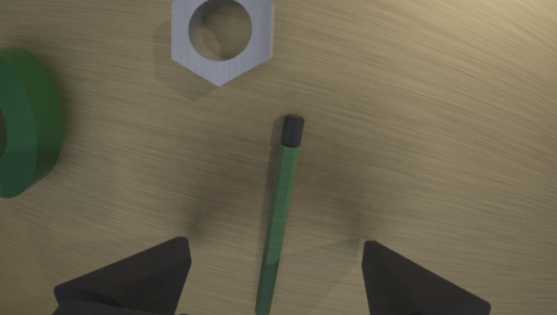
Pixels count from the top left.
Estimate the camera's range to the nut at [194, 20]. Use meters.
~0.101 metres.
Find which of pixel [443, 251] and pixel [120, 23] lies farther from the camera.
Pixel [443, 251].
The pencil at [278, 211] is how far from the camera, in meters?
~0.129 metres.
